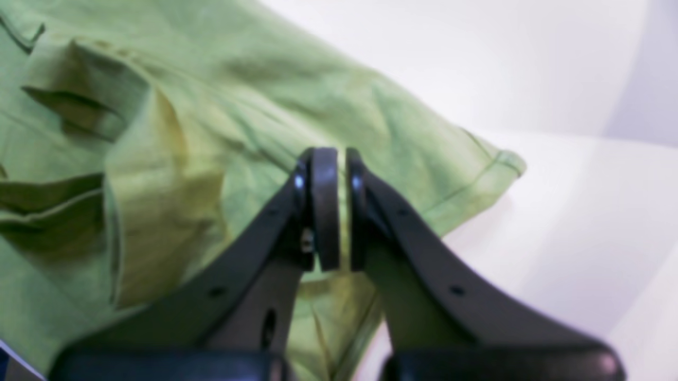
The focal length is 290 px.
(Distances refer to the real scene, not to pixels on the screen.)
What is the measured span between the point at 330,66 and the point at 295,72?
19mm

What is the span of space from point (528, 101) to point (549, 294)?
13.0 cm

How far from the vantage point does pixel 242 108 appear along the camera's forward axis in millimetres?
144

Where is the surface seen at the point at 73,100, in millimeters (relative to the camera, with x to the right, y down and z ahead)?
(-120, -40, 129)

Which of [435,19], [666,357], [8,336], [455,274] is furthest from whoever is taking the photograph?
[666,357]

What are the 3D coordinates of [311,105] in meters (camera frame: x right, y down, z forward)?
(-0.015, -0.046, 0.156)

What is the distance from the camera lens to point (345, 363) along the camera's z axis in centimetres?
16.9

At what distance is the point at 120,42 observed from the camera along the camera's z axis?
0.132 metres

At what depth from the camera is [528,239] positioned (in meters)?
0.191

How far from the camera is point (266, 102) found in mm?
153

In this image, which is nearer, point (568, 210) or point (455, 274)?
point (455, 274)

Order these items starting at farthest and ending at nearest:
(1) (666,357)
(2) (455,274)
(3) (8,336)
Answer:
(1) (666,357), (3) (8,336), (2) (455,274)

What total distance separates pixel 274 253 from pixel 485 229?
0.158 m

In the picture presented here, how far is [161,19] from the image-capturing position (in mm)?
145

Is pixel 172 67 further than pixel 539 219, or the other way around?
pixel 539 219

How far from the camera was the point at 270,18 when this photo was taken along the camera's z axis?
15.1 cm

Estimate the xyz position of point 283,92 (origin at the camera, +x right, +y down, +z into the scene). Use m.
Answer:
(-0.031, -0.053, 0.155)

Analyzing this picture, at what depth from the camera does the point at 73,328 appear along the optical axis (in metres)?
0.128

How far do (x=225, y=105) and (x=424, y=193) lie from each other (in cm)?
11.0

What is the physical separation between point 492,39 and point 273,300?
197 millimetres

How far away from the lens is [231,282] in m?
0.060
